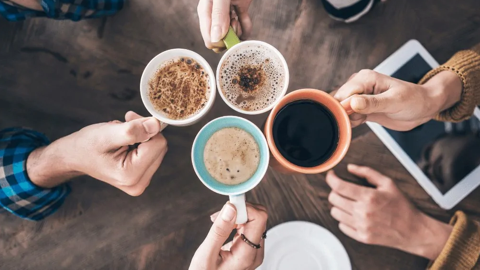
quick q: the tablet farther from cam than the terracotta orange mug located at (339, 120)? Yep
what is distance of the white ceramic mug located at (153, 70) to the camera
No need to be exact. Reply in plain English. 0.47 m.
Estimate, in the real 3D scene, the distance from the tablet located at (442, 141) to the white ceramic mug located at (153, 70). No need to be exact. Reply in plain English. About 0.40 m.
what depth is the teal blue mug located at (221, 187) at
No need to be exact. Reply in plain English. Its depth is about 0.46 m.
